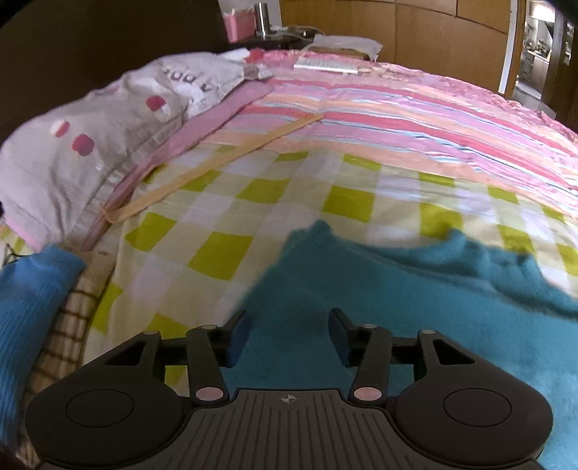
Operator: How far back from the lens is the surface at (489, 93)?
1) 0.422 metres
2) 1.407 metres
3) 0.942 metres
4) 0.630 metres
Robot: 4
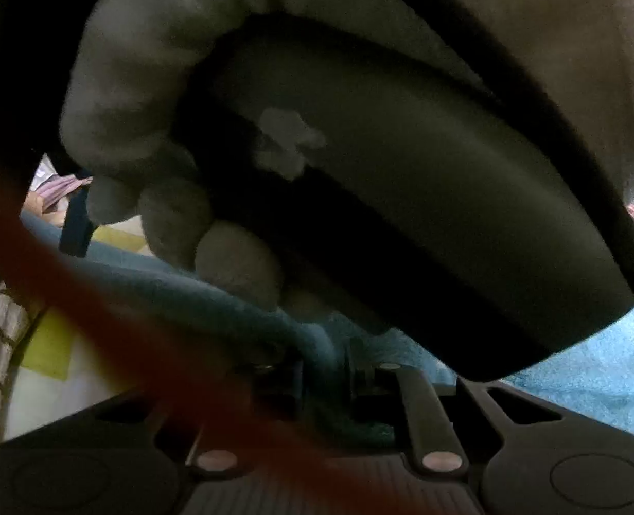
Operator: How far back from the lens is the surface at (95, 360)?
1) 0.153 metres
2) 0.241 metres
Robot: 1
